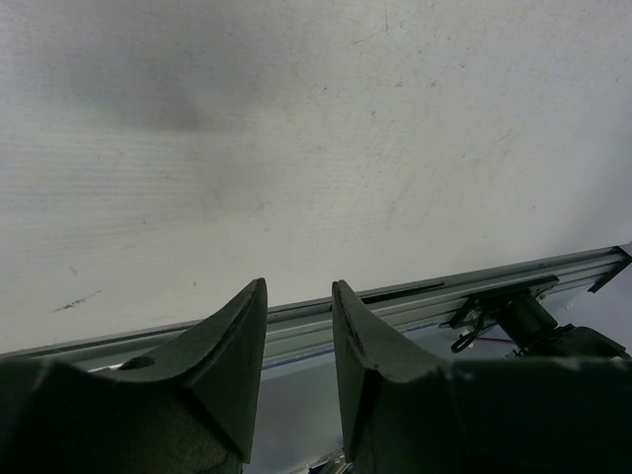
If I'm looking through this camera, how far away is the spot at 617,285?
approximately 27.9 inches
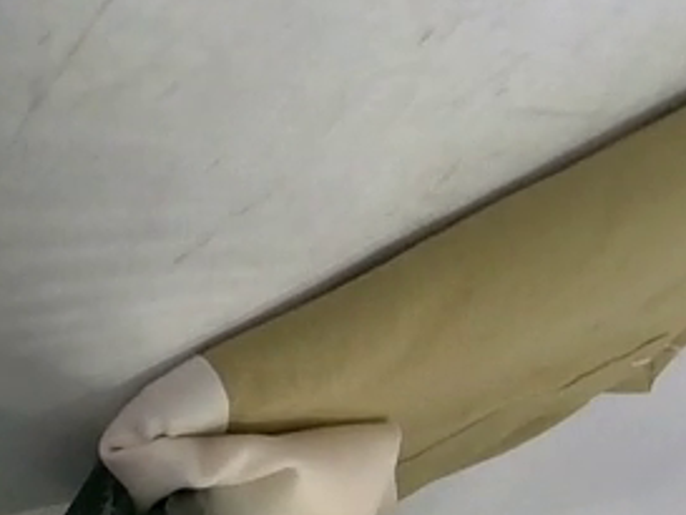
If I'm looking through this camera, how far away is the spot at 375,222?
approximately 5.5 inches
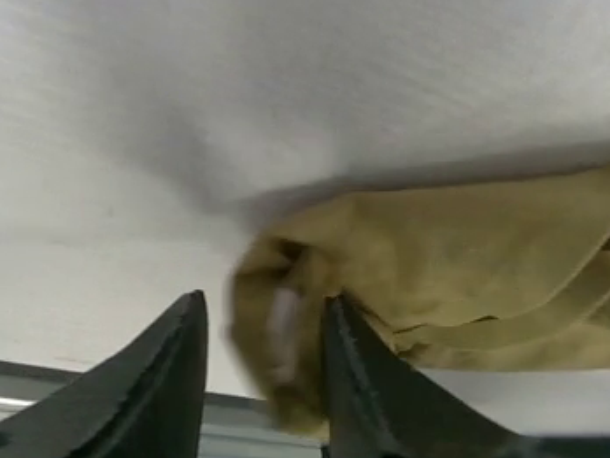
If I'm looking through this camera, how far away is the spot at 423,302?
approximately 6.6 inches
